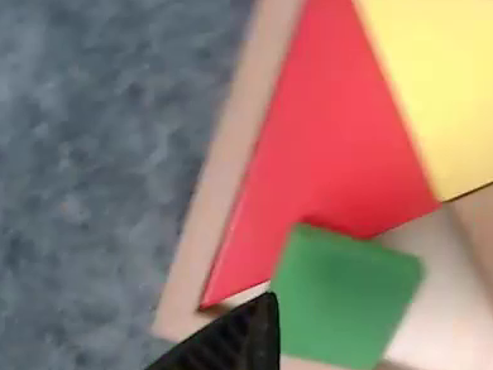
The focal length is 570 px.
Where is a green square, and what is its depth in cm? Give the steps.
Location: (343, 288)
Edges: (271, 283), (400, 316)
Apparent span = √((400 - 271)² + (316 - 283)²) = 133 px
True span ≈ 3.7 cm
Distance = focal length · true span / apparent span = 570 · 3.7 / 133 = 15.9 cm
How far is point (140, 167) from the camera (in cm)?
15.7
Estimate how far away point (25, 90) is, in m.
0.15
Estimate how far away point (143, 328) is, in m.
0.17
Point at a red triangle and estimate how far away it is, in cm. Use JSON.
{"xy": [334, 166], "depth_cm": 15.3}
